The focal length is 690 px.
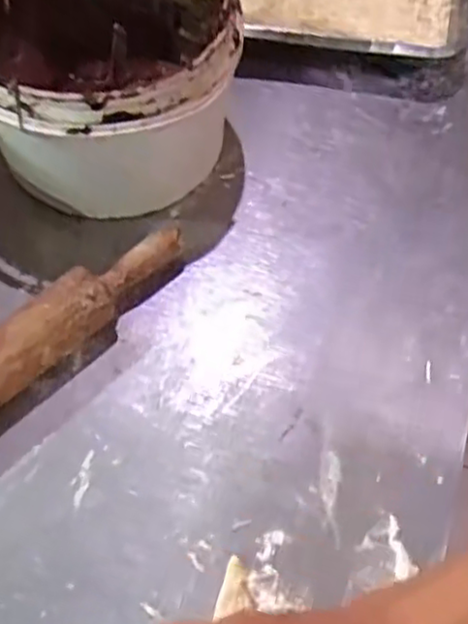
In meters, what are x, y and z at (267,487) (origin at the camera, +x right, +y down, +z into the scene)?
(0.026, 0.136, 0.517)

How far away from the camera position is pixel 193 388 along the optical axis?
22.13 inches

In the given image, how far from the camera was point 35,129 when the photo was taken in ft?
1.79

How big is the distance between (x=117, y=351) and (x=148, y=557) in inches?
7.04

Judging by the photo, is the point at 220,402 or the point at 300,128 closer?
the point at 220,402

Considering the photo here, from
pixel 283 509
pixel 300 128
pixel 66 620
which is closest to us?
pixel 66 620

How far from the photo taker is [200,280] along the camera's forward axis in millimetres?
623

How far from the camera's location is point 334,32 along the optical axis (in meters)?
0.74

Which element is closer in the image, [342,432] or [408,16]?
[342,432]

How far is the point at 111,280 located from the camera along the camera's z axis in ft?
1.91

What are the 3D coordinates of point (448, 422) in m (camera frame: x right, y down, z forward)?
(0.173, 0.090, 0.545)

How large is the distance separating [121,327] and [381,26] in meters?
0.44

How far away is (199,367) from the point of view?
1.884 feet

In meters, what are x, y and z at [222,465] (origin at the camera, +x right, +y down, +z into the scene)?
(-0.009, 0.121, 0.526)

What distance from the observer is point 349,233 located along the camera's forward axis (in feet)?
2.17

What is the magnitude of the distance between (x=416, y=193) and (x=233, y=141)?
0.19m

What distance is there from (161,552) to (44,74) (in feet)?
1.57

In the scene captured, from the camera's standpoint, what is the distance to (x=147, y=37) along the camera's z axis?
745 mm

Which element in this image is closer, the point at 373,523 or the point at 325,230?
the point at 373,523

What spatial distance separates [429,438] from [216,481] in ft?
0.57

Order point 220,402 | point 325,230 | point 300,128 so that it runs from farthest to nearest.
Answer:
point 300,128
point 325,230
point 220,402

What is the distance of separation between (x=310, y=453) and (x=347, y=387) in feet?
0.22

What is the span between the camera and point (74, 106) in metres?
0.55
